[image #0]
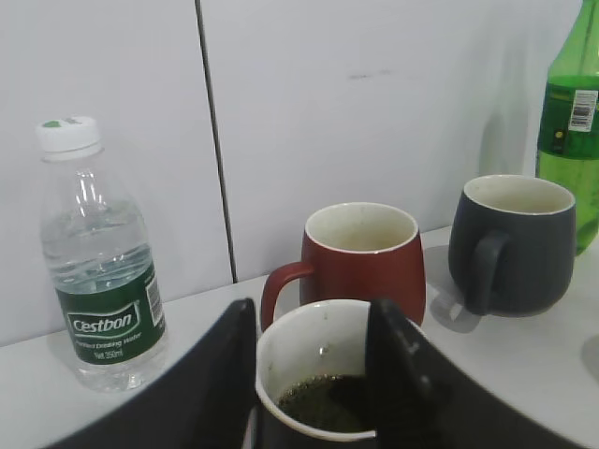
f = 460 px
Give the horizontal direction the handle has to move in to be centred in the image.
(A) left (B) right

A

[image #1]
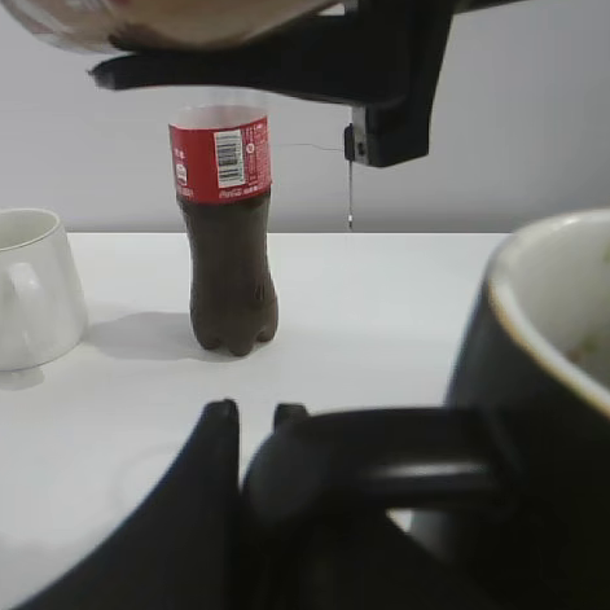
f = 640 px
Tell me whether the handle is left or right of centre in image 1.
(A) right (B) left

B

